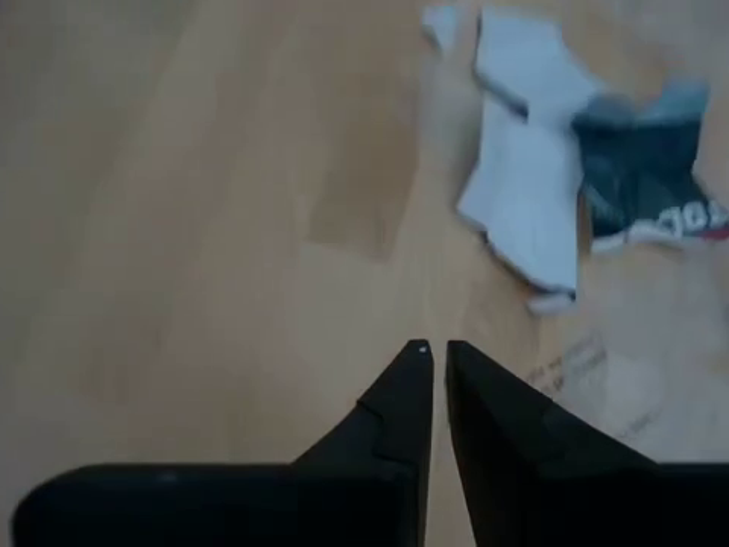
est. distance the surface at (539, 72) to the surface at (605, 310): 14 cm.
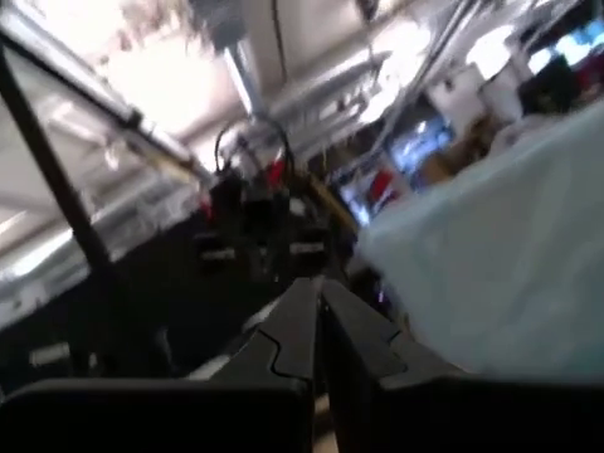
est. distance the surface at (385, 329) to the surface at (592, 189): 23 cm.
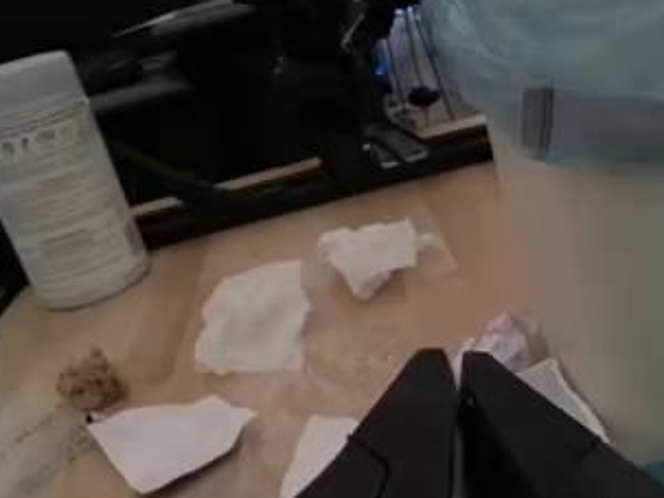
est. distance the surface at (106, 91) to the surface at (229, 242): 54 cm.
